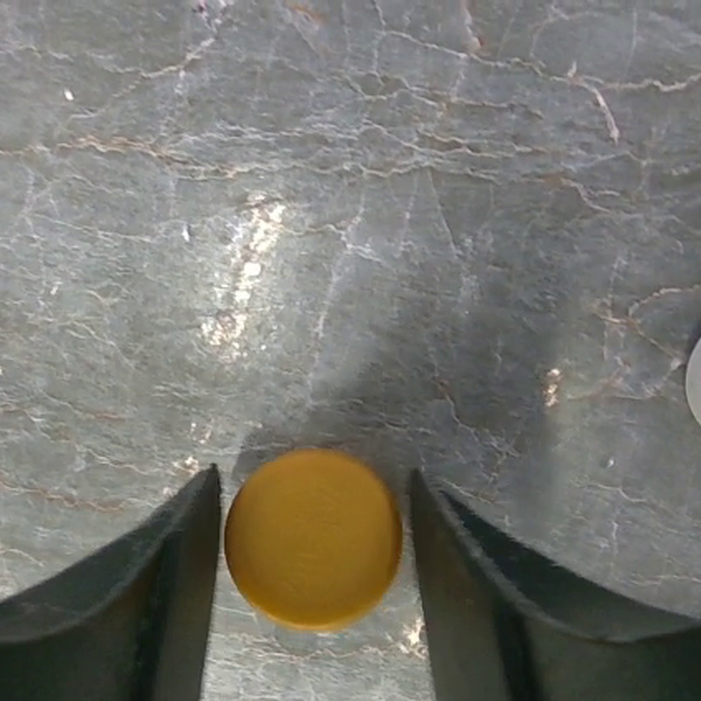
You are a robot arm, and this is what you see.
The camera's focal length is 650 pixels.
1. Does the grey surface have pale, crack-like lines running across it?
Yes, thin pale lines run all over the grey surface.
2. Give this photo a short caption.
Gripper over a veined stone surface
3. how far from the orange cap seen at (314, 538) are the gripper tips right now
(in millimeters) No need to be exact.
14 mm.
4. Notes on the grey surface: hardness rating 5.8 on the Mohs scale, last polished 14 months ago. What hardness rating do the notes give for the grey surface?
The notes give it a hardness rating of 5.8 on the Mohs scale.
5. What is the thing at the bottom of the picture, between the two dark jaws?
It is a round, yellow-orange disc that looks like a cap.
